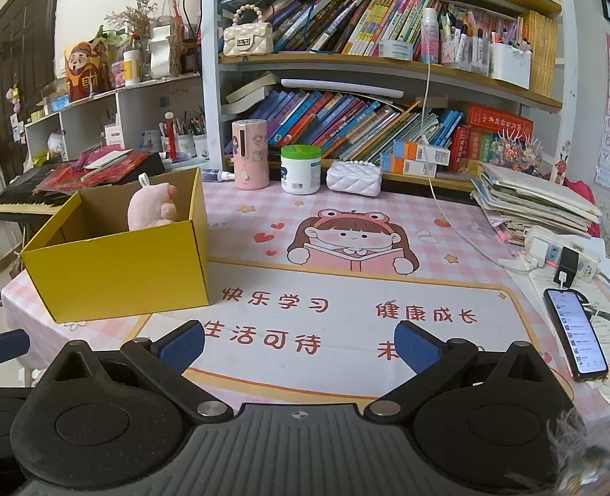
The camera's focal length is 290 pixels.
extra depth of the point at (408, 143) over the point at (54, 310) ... 38.8 cm
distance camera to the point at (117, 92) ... 74.9 cm
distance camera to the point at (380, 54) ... 56.5 cm
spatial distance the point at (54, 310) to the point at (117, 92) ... 83.0 cm
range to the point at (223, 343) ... 30.1 cm
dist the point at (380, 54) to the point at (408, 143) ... 23.3 cm
